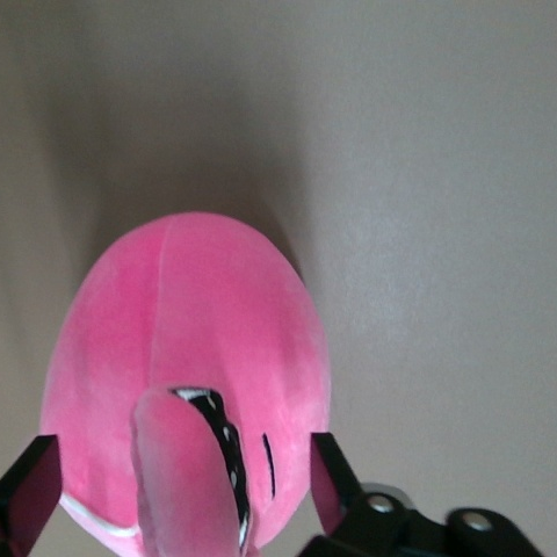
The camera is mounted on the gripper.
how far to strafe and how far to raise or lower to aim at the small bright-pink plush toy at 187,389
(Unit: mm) 1 mm right / 25 mm up
